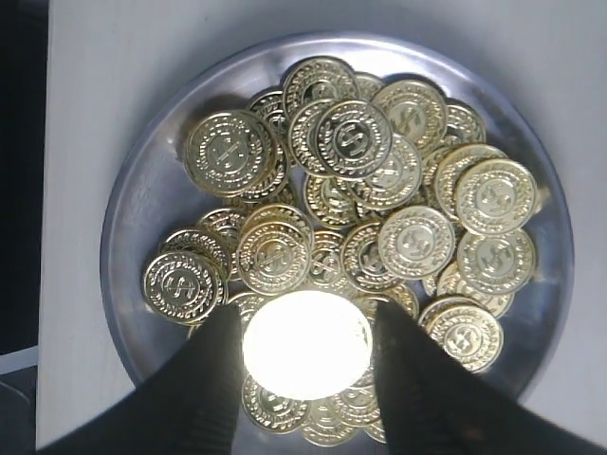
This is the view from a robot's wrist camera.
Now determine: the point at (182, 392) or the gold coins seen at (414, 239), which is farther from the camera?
The gold coins seen at (414, 239) is the farther one.
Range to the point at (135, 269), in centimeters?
It's 21.1 cm away.
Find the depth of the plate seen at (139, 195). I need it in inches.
Roughly 8.1 in from the viewpoint.
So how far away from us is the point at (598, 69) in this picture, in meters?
I'd say 0.208 m.
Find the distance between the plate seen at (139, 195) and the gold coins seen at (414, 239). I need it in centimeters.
Just about 12.3 cm.
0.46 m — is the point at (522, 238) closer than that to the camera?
Yes.
